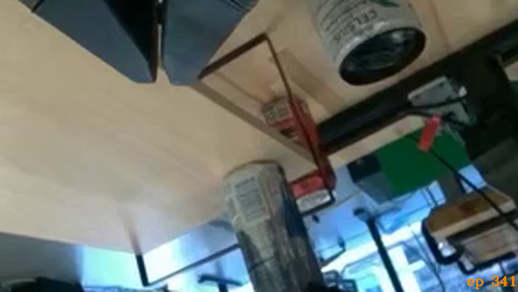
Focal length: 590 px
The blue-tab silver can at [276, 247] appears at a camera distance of 0.43 m.
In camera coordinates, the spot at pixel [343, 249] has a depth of 3.91 m.
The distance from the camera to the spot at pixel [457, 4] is 0.57 m.
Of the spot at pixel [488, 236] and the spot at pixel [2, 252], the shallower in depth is the spot at pixel [488, 236].
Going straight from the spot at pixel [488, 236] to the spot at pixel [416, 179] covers 0.24 m.
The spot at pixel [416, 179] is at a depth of 1.75 m.
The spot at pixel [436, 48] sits 0.65 m from the camera.
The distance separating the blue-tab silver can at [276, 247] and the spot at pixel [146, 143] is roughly 0.14 m.
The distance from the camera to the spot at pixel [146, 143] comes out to 0.33 m.
